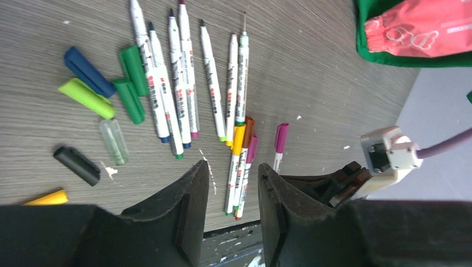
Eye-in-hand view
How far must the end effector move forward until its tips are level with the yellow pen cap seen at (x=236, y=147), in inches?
4.1 in
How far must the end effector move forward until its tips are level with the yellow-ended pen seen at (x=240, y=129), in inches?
4.5 in
